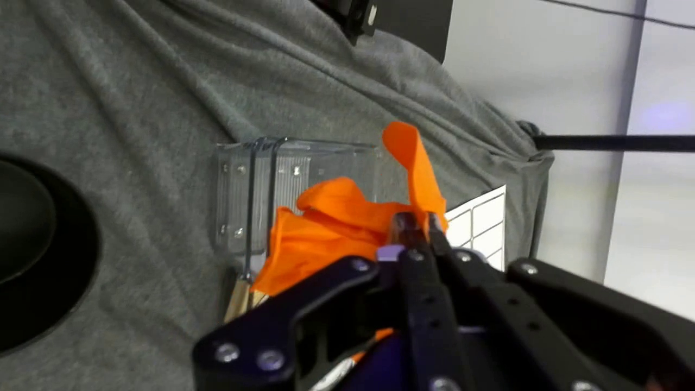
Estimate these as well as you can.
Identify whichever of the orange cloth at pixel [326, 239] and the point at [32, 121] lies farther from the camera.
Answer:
The point at [32, 121]
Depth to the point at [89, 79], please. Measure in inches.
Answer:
9.6 inches
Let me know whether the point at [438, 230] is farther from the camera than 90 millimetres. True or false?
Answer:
True
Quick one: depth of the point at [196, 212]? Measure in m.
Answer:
0.300 metres
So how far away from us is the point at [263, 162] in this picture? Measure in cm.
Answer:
25.5 centimetres
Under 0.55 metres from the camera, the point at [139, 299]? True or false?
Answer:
True
